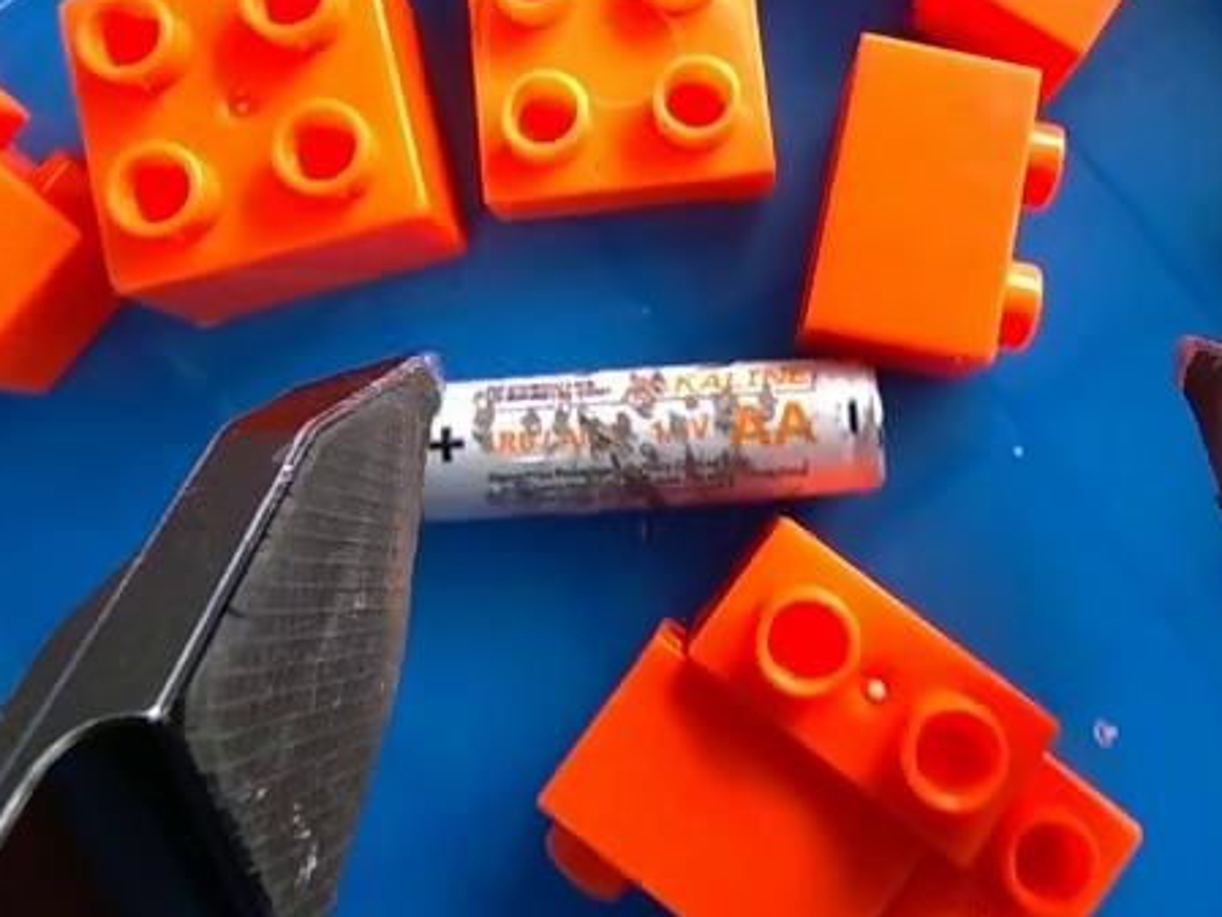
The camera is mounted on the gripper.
Prompt: If a reach ended at the AA battery at (x=654, y=439) instead of the four-stud brick at (x=257, y=123), which way must the arm go to fix it, left or right? Return JSON.
Response: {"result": "left"}

Prompt: Relative to the small brick at (x=934, y=205), is steering to the left a move toward or away from it? Return JSON.
Response: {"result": "away from"}

Prompt: Scanning the picture left to right like English text, which would you reach first, the three-stud brick at (x=853, y=763) or the AA battery at (x=654, y=439)? Return JSON.
Response: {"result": "the AA battery"}

Prompt: In this photo, which way should my eyes move to go from the three-stud brick at (x=853, y=763) to the four-stud brick at (x=257, y=123), left or right? Return JSON.
Response: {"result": "left"}

